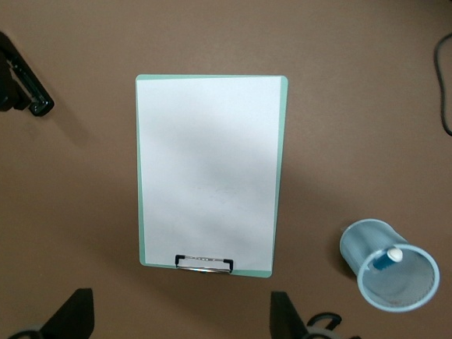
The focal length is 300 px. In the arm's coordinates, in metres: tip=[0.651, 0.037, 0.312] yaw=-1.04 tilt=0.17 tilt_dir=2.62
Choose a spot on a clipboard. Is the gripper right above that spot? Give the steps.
Clipboard: at (210, 130)
Going straight down, the gripper lands at: (225, 187)
Error right in the image ≈ -0.022 m
Error up in the image ≈ 0.086 m
Image right, in the arm's axes = (cos(yaw), sin(yaw)) = (cos(-1.04), sin(-1.04)) = (0.506, -0.862)
Image up, in the arm's axes = (-sin(yaw), cos(yaw)) = (0.862, 0.506)
Move = error right × image right + error up × image up = -0.022 × (0.506, -0.862) + 0.086 × (0.862, 0.506) = (0.063, 0.062) m
Target = tip + move = (0.651, 0.037) + (0.063, 0.062) = (0.714, 0.099) m
Length of the move = √(0.063² + 0.062²) = 0.088 m
Lined up (within 0.02 m)? 0.088 ≥ 0.02, so no
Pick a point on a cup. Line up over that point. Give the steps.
Cup: at (397, 273)
Going straight down, the gripper lands at: (225, 187)
Error right in the image ≈ 0.243 m
Error up in the image ≈ -0.110 m
Image right, in the arm's axes = (cos(yaw), sin(yaw)) = (cos(-1.04), sin(-1.04)) = (0.506, -0.862)
Image up, in the arm's axes = (-sin(yaw), cos(yaw)) = (0.862, 0.506)
Move = error right × image right + error up × image up = 0.243 × (0.506, -0.862) + (-0.110) × (0.862, 0.506) = (0.028, -0.265) m
Target = tip + move = (0.651, 0.037) + (0.028, -0.265) = (0.679, -0.228) m
Length of the move = √(0.028² + (-0.265)²) = 0.266 m
Lined up before the move (within 0.02 m)? 0.266 ≥ 0.02, so no
